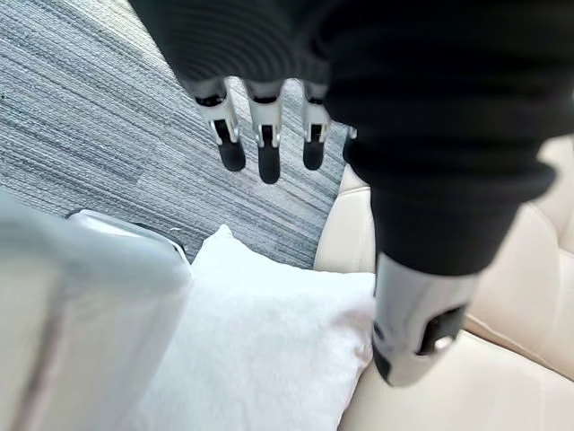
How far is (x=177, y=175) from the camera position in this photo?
545 mm

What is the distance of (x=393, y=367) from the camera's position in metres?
0.089

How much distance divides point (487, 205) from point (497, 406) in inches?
18.70

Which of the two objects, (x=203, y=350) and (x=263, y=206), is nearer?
(x=203, y=350)

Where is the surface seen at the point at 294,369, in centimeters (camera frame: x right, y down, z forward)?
(0.0, 17.6, 32.4)

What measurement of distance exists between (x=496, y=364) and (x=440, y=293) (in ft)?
1.432

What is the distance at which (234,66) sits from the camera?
0.236ft

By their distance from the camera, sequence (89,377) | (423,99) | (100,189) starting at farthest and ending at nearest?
(100,189) → (89,377) → (423,99)

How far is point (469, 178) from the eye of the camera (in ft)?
0.167

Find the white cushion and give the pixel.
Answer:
[260, 350]

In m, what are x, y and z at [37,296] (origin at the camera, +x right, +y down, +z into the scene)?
(-0.125, 0.037, 0.131)

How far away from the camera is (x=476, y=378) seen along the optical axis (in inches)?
13.85

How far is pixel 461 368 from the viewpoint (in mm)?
345

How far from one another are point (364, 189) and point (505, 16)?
0.544 metres

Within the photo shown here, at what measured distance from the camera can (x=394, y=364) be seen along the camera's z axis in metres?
0.087

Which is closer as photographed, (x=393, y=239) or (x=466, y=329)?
(x=393, y=239)

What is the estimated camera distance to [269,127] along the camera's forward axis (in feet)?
0.522

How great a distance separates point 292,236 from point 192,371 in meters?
0.362
